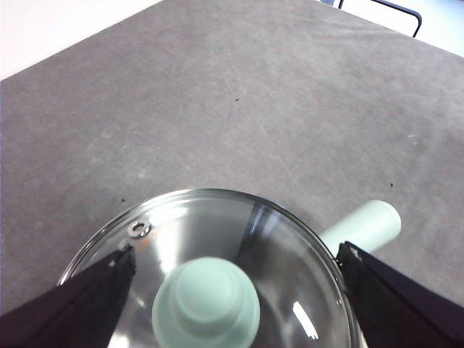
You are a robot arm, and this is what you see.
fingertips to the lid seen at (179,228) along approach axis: 69mm.
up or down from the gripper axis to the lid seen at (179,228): Down.
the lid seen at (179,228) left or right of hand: Left.
